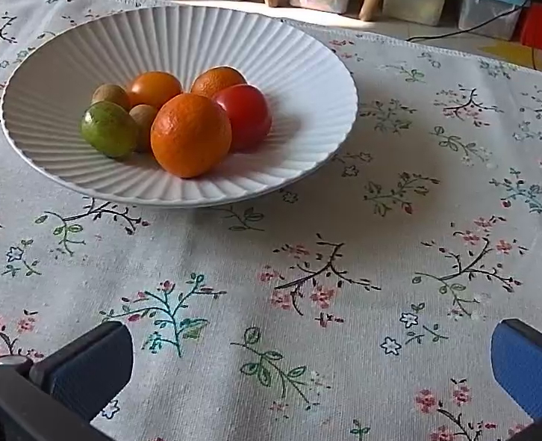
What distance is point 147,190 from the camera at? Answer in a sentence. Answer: Relative to the camera, point 147,190 sits at a depth of 26.1 cm.
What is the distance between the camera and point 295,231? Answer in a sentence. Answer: Point 295,231 lies at roughly 29.0 cm from the camera.
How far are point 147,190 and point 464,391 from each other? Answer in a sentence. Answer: Taking depth into account, point 147,190 and point 464,391 are 17.3 cm apart.
